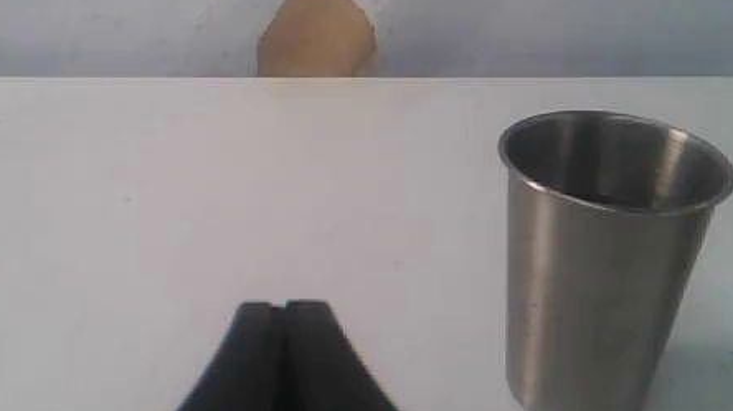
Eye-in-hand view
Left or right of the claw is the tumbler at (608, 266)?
right
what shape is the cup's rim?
Round.
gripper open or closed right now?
Closed, or nearly so.
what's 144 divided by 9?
144 divided by 9 is 16.
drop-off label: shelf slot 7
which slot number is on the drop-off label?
The drop-off label says slot 7.
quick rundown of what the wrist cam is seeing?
A shiny metal cup stands on a white surface at the right side of the view. Dark gripper fingertips show at the bottom, and a tan object is partly visible past the far edge of the surface.
